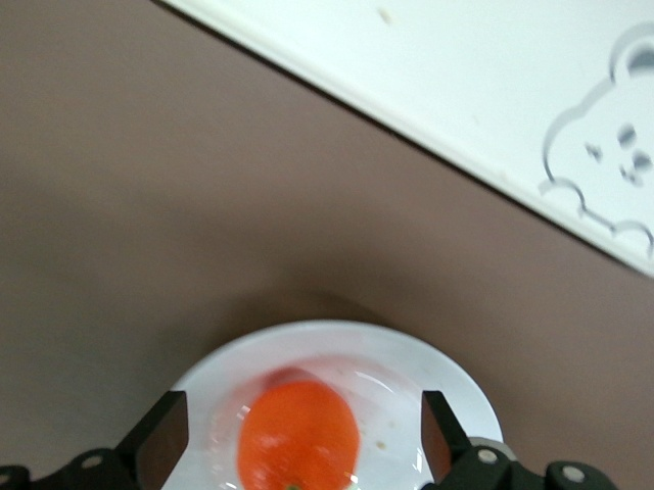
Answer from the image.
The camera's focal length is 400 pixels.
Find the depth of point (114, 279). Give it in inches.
9.4
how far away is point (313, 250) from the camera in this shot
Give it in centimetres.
23.6
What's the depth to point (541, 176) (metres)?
0.224
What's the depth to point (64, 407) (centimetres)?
26.3
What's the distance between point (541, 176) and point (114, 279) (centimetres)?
25.8
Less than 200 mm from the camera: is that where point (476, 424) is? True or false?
false
